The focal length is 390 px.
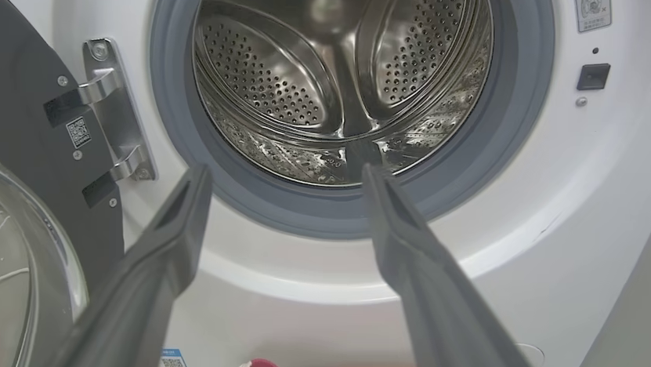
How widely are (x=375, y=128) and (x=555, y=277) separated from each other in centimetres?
43.1

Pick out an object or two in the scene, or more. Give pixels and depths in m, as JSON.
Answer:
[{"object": "drum", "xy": [281, 62], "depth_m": 0.713}]

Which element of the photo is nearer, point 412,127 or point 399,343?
point 399,343

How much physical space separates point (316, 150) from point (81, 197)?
0.52 metres

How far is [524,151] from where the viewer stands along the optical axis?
378mm

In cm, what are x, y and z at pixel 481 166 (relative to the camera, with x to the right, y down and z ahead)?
(14.9, -1.7, 38.2)

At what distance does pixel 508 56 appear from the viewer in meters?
0.34

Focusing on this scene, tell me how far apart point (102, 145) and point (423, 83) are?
60.1 cm

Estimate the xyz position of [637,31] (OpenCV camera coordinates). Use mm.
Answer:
(246, -120, 306)

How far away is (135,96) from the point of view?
335mm

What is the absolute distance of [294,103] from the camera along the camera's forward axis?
2.504 feet

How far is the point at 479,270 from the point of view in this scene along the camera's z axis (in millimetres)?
439

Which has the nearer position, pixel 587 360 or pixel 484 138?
pixel 484 138

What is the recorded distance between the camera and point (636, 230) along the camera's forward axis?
0.41 metres

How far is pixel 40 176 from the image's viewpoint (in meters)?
0.26

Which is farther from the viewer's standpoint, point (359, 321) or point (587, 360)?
point (587, 360)

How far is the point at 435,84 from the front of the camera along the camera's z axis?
0.74 m

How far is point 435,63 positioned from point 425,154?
1.116 ft
